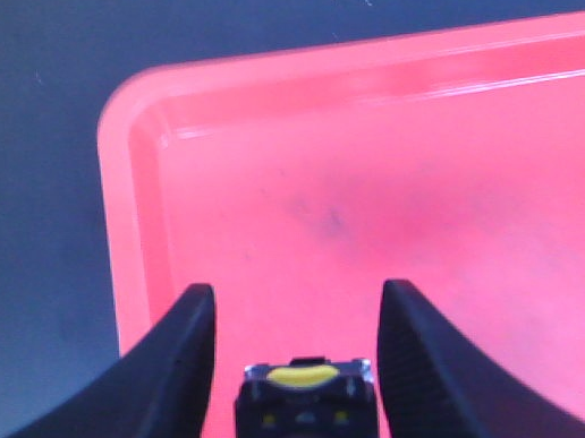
Input: Let me know whether the spot at pixel [442, 228] is farther from the camera than 0.1 meters.
Output: yes
Input: How much distance lies between the spot at pixel [191, 131] and the spot at pixel [137, 113], point to point?
Output: 0.035 meters
Input: How far away from the viewer does the spot at pixel [191, 131] sit?
Output: 0.312 meters
Input: From where this photo was taken, how far away is the spot at pixel [137, 113]?
Output: 0.286 meters
Input: What distance separates the spot at pixel [442, 228] from the spot at pixel [125, 379]?
Output: 0.255 meters
Input: Could you check which is nearer to the camera, the spot at pixel [180, 183] or the spot at pixel [125, 379]?
Output: the spot at pixel [125, 379]
